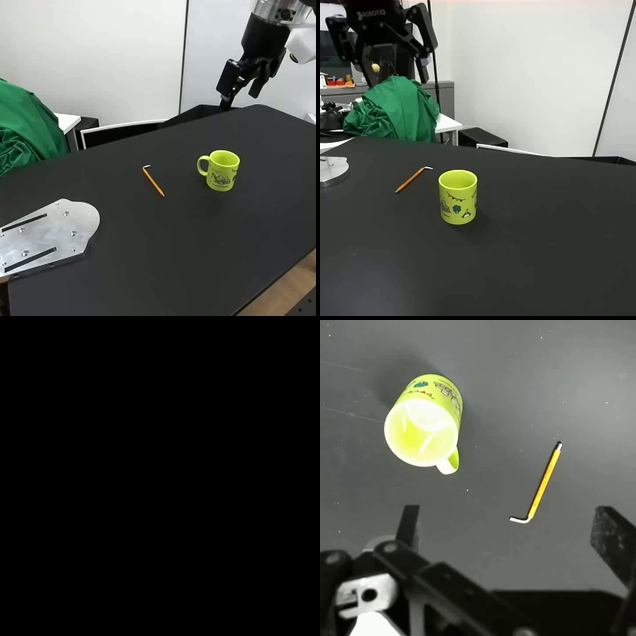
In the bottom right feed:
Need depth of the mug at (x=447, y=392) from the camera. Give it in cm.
39.1 centimetres.
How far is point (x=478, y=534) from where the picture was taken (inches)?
23.1 inches.
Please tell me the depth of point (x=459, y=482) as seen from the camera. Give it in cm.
52.2 centimetres.
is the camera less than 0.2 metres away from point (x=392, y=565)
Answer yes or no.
Yes.
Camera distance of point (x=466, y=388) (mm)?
434 millimetres.
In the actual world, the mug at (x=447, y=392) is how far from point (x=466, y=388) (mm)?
51 millimetres.
